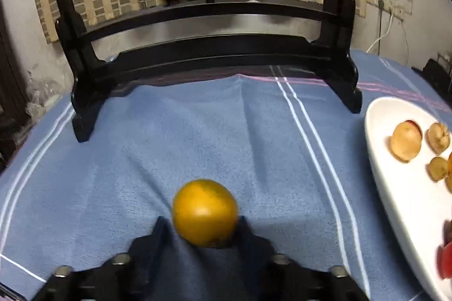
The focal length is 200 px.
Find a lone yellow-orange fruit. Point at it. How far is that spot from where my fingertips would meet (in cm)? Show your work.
Where the fingertips would meet: pixel (199, 222), depth ≈ 13.1 cm
Lone yellow-orange fruit: pixel (205, 212), depth ≈ 9.9 cm
Ahead = object depth - fingertip depth = 9.9 - 13.1 = -3.2 cm
Right of the fingertips ≈ 0.3 cm
Down from the fingertips ≈ -1.3 cm
Distance = √(ahead² + right² + down²) = √((-3.2)² + 0.3² + (-1.3)²) = 3.5 cm
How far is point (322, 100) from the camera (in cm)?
20.5
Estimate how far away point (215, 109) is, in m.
0.198
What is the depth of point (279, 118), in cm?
18.4
